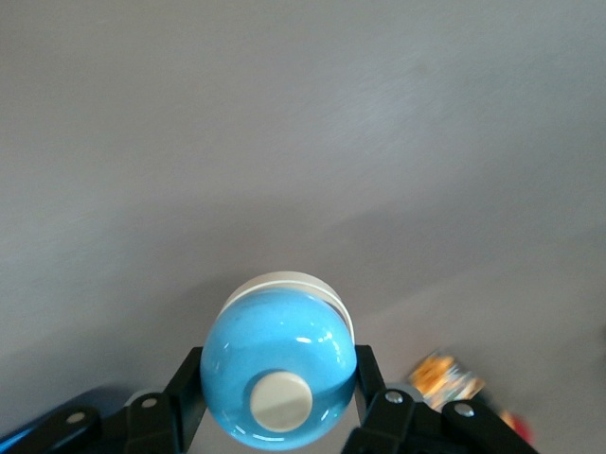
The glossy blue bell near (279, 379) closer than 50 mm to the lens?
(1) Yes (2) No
2
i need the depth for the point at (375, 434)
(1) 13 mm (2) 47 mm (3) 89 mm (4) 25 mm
3
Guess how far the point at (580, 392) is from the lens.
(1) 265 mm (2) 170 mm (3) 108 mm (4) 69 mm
1
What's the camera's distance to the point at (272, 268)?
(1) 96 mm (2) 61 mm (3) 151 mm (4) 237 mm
4
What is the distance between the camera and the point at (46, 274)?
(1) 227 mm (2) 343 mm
1
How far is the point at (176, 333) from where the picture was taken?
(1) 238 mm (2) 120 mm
1
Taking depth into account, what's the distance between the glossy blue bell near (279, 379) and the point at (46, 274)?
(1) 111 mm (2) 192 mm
2
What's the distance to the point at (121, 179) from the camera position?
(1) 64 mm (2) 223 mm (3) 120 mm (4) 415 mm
2
